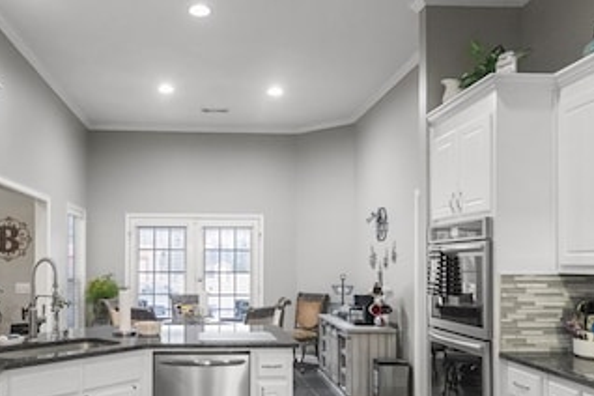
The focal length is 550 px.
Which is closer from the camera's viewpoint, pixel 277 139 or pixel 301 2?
pixel 301 2

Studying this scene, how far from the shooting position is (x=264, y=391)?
136 inches

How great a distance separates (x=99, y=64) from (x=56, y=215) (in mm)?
1642

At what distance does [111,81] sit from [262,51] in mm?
1795

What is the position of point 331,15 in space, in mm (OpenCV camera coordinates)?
(241, -1413, 4558)

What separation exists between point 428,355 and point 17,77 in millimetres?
4032

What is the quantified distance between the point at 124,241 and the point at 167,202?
0.82 metres

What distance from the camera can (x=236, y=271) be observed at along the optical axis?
7.87m

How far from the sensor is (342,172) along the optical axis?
776 cm

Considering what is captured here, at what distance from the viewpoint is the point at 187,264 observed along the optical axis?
7.73 meters

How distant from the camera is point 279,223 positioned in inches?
314

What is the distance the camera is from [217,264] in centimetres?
784

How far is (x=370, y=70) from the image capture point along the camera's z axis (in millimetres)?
5896

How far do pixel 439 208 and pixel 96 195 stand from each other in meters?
5.23

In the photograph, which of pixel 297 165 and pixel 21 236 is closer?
pixel 21 236

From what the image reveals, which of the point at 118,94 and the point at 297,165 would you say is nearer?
the point at 118,94

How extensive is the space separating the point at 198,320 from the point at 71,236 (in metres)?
1.91

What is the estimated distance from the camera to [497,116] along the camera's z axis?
3.36m

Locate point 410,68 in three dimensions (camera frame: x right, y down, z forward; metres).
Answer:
(1.06, -1.24, 5.72)

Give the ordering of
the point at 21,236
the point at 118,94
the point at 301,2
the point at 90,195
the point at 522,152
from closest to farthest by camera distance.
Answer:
the point at 522,152
the point at 301,2
the point at 21,236
the point at 118,94
the point at 90,195

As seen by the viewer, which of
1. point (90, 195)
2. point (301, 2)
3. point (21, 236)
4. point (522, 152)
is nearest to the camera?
point (522, 152)

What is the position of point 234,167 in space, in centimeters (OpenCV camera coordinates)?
(-93, -43, 797)

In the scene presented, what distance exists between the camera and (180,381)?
11.1 feet
